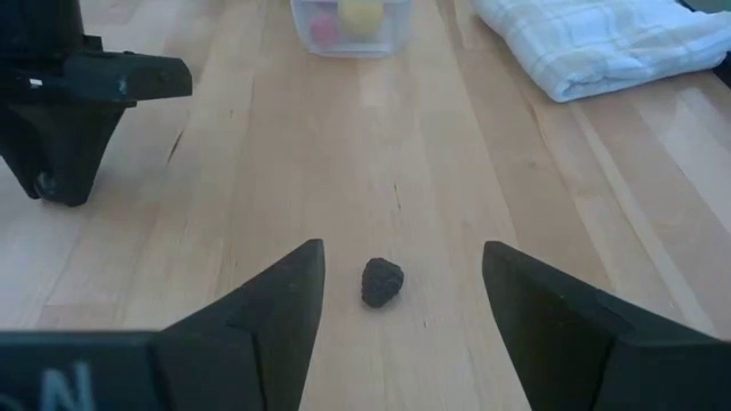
end effector approach offset of the dark berry ... 8.4 cm.
lateral and vertical TCP move to the dark berry ... 0.2 cm left; 5.8 cm down.
